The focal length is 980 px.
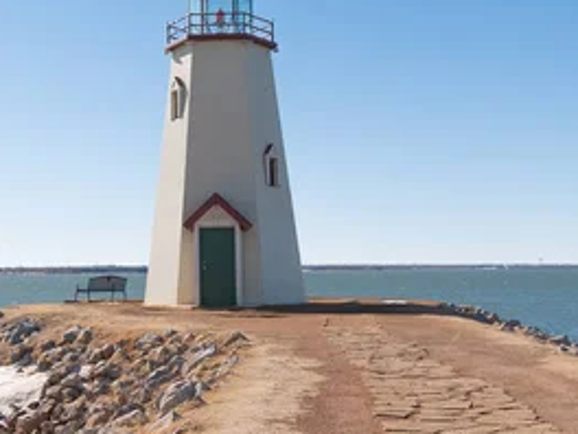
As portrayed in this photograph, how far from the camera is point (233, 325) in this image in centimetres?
2419

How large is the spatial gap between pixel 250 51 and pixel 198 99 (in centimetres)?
226

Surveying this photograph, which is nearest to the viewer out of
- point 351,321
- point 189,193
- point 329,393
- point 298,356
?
point 329,393

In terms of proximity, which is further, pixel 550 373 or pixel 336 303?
pixel 336 303

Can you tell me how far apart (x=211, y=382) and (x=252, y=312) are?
1245 centimetres

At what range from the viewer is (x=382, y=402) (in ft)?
44.3

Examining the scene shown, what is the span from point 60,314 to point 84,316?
1.64m

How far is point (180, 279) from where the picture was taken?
30295mm

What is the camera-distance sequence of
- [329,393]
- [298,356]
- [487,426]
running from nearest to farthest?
[487,426] → [329,393] → [298,356]

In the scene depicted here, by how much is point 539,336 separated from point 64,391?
1257 centimetres

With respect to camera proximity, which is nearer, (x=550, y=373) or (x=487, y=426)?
(x=487, y=426)

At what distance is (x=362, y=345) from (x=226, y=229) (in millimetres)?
10641

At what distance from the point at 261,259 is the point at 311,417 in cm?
1756

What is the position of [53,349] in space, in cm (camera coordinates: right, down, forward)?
(-598, 337, 2493)

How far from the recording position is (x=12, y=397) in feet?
73.8

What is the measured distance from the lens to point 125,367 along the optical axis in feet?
69.4

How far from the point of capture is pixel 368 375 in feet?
52.0

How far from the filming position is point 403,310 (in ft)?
96.8

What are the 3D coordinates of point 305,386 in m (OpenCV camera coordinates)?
(0.24, 2.55, 14.88)

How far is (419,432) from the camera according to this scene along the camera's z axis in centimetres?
1161

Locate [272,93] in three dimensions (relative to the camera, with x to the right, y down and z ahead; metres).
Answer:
(-0.54, -4.00, 31.73)

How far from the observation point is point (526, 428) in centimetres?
1190
